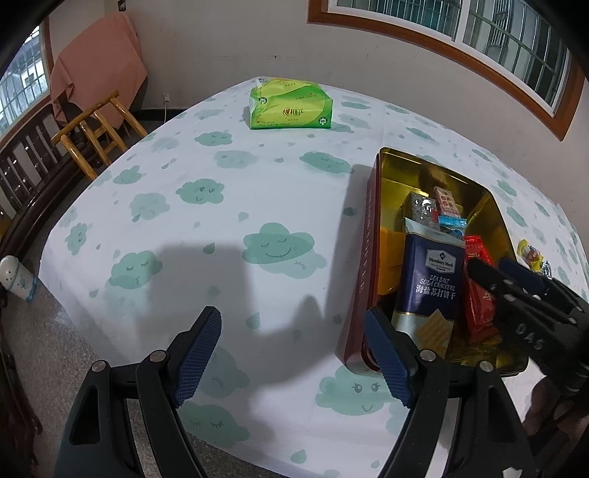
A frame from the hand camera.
<question>Please compare the spot at (224, 355) and the spot at (300, 218) and say which is nearer to the camera.</question>
<answer>The spot at (224, 355) sits closer.</answer>
<question>Need the farther of the spot at (263, 196) and the spot at (308, 396) from the camera.</question>
<answer>The spot at (263, 196) is deeper.</answer>
<question>At what distance from the camera does the spot at (170, 368) appear?</question>
<answer>Looks like 6.4 cm.</answer>
<question>For this image, determine the depth of the spot at (335, 320).</question>
<answer>The spot at (335, 320) sits about 17.4 cm away.</answer>
